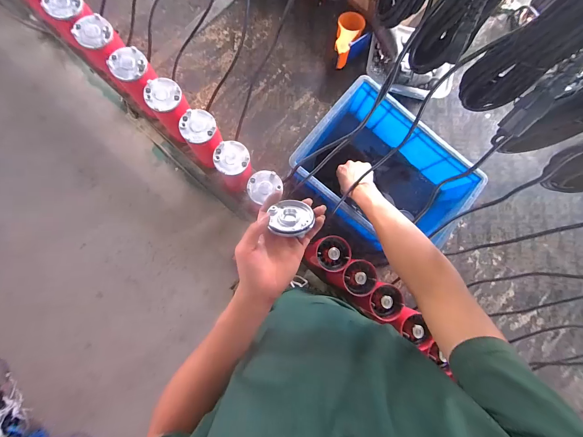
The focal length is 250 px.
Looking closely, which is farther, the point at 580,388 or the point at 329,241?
the point at 580,388

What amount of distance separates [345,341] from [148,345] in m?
1.46

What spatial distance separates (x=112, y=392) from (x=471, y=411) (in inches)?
73.85

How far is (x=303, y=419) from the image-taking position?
0.886 feet

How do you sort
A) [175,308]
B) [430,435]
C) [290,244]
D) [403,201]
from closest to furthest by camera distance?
[430,435] < [290,244] < [403,201] < [175,308]

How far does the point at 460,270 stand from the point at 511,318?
0.20 m

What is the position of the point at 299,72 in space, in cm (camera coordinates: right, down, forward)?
(2.5, -44.1, 75.6)

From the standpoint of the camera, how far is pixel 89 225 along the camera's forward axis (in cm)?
146.6

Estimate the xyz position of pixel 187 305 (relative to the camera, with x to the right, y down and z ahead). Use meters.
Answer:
(-0.597, 0.496, 1.428)

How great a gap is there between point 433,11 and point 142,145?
160.2 centimetres

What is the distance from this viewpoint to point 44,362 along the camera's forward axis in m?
1.40

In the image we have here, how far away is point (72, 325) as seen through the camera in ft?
4.65

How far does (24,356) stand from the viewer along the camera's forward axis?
1.38m

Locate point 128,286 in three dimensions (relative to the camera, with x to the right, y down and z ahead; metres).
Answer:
(-0.948, 0.397, 1.450)

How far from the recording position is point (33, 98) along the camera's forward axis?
1464mm

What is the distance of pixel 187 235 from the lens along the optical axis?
1498 mm

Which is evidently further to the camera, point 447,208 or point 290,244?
point 447,208

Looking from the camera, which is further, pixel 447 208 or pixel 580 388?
pixel 580 388

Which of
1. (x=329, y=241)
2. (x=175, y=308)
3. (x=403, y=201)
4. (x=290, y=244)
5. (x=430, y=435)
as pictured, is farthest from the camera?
(x=175, y=308)

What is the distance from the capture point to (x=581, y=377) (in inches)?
30.44

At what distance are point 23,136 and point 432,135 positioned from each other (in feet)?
6.69

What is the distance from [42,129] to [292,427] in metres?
1.99

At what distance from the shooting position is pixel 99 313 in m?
1.43
